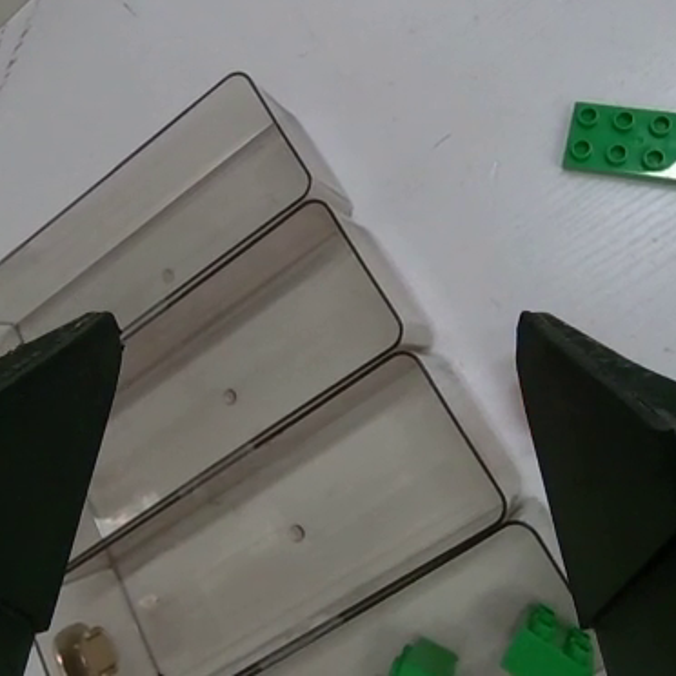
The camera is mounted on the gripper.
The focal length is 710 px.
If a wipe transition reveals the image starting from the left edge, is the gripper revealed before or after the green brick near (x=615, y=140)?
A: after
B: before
B: before

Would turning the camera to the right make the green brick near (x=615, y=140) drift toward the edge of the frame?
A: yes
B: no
B: no

